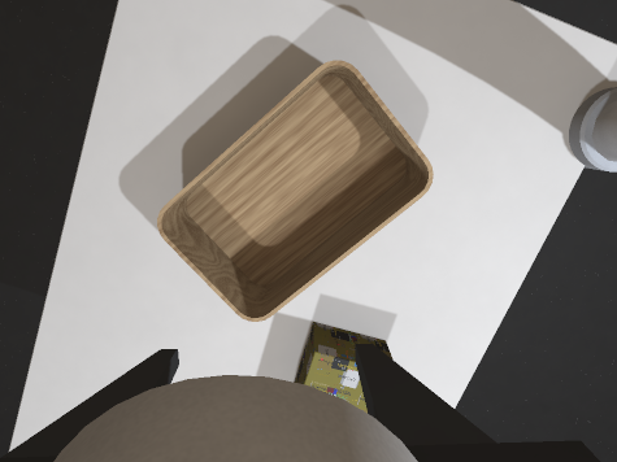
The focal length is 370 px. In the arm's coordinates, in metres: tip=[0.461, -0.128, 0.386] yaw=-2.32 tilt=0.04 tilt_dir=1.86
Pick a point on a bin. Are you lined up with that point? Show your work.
Bin: pixel (296, 192)
Spot straight below the gripper: (293, 180)
Gap right in the image ~ 0.003 m
Gap up in the image ~ -0.014 m
Image right, in the arm's axes = (cos(yaw), sin(yaw)) = (cos(-2.32), sin(-2.32)) = (-0.681, -0.732)
Image up, in the arm's axes = (-sin(yaw), cos(yaw)) = (0.732, -0.681)
Move = gap right * image right + gap up * image up = 0.003 * (-0.681, -0.732) + (-0.014) * (0.732, -0.681) = (-0.012, 0.007) m
Target = tip + move = (0.461, -0.128) + (-0.012, 0.007) = (0.449, -0.121) m
Distance to move = sqrt((-0.012)**2 + 0.007**2) = 0.014 m
Lined up (within 0.02 m)? 0.014 < 0.02, so yes
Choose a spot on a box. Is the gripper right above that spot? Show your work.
Box: pixel (335, 362)
Spot straight below the gripper: (293, 180)
Gap right in the image ~ 0.041 m
Gap up in the image ~ -0.191 m
Image right, in the arm's axes = (cos(yaw), sin(yaw)) = (cos(-2.32), sin(-2.32)) = (-0.681, -0.732)
Image up, in the arm's axes = (-sin(yaw), cos(yaw)) = (0.732, -0.681)
Move = gap right * image right + gap up * image up = 0.041 * (-0.681, -0.732) + (-0.191) * (0.732, -0.681) = (-0.168, 0.100) m
Target = tip + move = (0.461, -0.128) + (-0.168, 0.100) = (0.293, -0.028) m
Distance to move = sqrt((-0.168)**2 + 0.100**2) = 0.196 m
Lined up (within 0.02 m)? 0.196 >= 0.02, so no
